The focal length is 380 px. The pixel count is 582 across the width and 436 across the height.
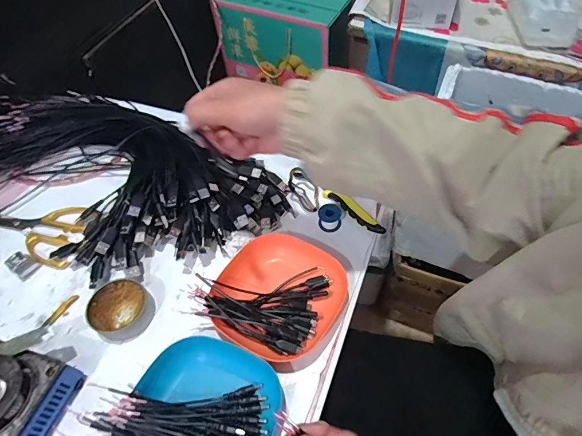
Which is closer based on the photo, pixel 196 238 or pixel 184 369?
pixel 184 369

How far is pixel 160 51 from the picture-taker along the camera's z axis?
872 mm

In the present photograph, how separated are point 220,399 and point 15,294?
0.292m

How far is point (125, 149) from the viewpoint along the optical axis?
22.87 inches

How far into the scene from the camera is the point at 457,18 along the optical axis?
73.7 cm

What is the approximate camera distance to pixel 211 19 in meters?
0.976

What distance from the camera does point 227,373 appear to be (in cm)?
40.5

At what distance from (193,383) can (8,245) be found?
0.333m

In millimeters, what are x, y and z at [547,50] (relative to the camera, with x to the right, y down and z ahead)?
(482, -315, 674)

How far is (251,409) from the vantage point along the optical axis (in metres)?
0.383

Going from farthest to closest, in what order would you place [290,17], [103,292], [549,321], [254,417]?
[290,17] → [103,292] → [254,417] → [549,321]

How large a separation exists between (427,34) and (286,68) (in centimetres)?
41.1

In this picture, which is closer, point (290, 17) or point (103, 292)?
point (103, 292)

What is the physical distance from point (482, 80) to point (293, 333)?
608 mm

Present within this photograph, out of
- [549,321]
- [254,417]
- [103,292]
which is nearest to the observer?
[549,321]

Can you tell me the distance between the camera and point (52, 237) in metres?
0.530

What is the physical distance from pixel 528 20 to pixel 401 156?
1.797ft

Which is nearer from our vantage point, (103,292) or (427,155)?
(427,155)

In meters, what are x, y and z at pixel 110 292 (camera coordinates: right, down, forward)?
(-0.206, 0.086, 0.467)

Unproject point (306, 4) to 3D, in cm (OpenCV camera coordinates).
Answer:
(4.0, -52.8, 94.5)

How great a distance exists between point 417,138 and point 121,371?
1.271ft

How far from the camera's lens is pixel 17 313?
0.478m

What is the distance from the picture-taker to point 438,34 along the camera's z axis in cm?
72.5
